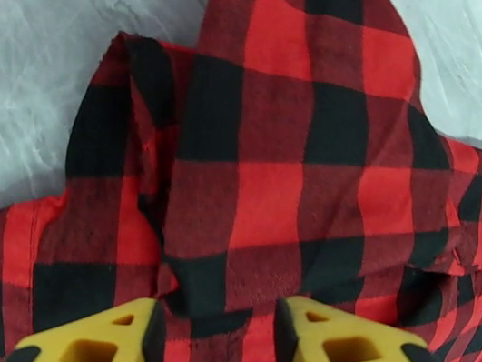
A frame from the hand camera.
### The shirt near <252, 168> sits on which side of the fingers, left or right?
Right.

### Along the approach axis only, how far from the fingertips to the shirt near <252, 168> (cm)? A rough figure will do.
7 cm.

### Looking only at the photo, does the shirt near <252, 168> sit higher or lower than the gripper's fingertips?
Higher.

